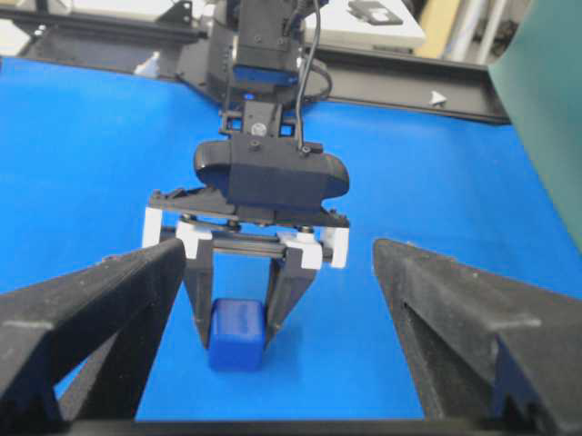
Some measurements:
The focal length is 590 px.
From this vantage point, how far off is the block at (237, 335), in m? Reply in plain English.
The estimated depth of the block at (237, 335) from the camera is 0.418 m.
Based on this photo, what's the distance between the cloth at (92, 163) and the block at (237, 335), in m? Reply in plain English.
Measured in 3D, the distance from the cloth at (92, 163) to the block at (237, 335) is 0.290 m.
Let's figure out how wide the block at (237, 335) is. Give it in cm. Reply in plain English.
The block at (237, 335) measures 3.9 cm across.
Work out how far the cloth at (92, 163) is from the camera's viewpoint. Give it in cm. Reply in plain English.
In this image, the depth of the cloth at (92, 163) is roughly 60.9 cm.
